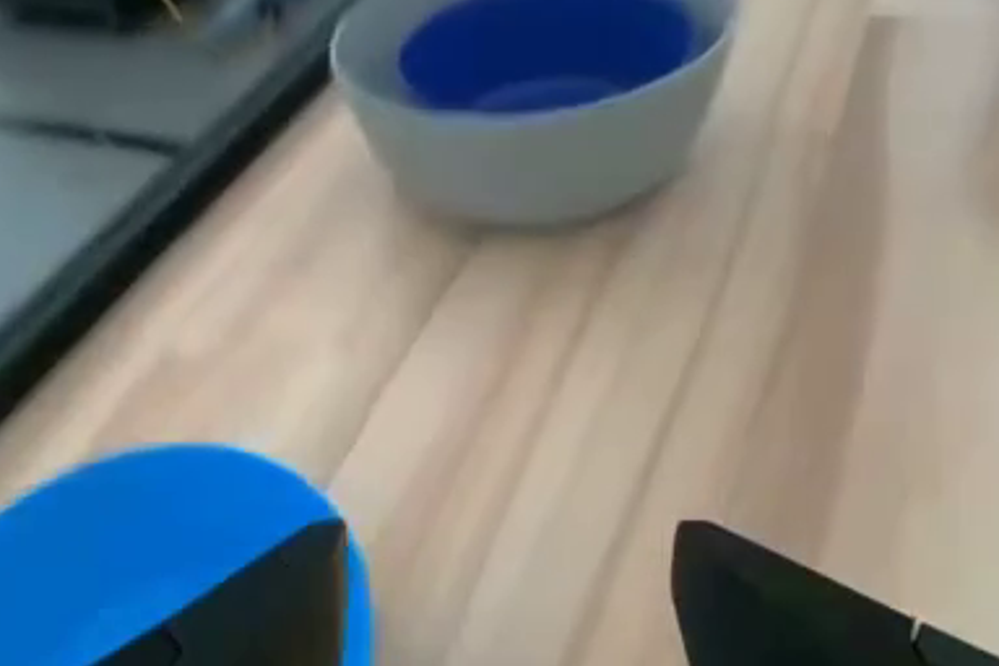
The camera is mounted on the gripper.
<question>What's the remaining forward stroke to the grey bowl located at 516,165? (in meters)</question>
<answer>0.220 m</answer>
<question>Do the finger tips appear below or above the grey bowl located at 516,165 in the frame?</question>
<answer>below</answer>
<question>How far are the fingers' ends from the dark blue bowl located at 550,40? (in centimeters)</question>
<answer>32.3 cm</answer>
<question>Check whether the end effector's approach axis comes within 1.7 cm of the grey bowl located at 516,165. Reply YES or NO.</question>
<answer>NO</answer>
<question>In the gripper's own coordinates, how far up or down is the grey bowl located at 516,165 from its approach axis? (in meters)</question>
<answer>up by 0.038 m</answer>
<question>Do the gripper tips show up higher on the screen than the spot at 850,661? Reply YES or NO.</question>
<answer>YES</answer>
